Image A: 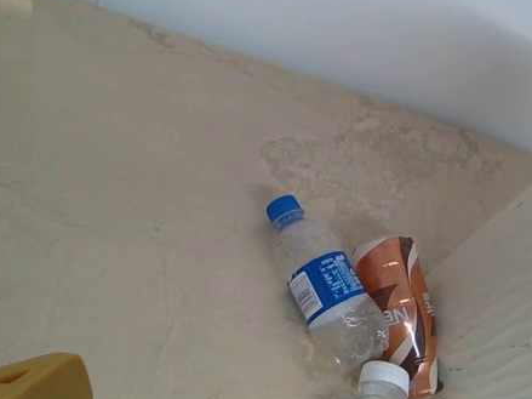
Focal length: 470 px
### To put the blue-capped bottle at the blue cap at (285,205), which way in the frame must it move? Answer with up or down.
up

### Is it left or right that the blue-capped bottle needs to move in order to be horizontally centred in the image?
left

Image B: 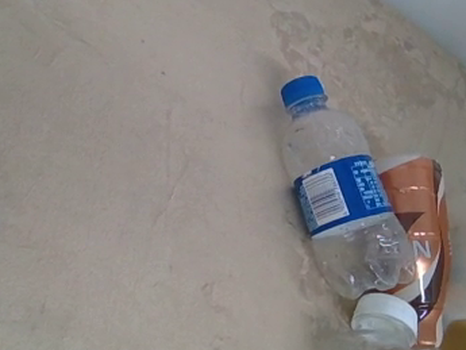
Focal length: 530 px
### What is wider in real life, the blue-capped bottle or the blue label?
the blue-capped bottle

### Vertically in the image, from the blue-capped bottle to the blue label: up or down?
up

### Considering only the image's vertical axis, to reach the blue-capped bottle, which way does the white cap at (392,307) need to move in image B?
up

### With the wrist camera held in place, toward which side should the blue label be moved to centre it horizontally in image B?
left

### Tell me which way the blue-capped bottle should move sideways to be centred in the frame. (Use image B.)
left

